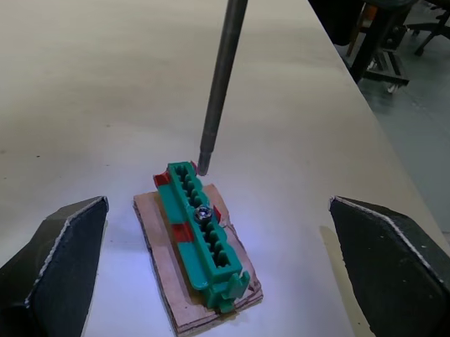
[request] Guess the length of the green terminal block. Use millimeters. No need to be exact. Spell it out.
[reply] Forty-eight millimetres
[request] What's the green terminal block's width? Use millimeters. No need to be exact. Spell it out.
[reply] Thirteen millimetres
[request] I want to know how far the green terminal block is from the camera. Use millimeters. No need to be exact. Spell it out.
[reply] Eighty-seven millimetres
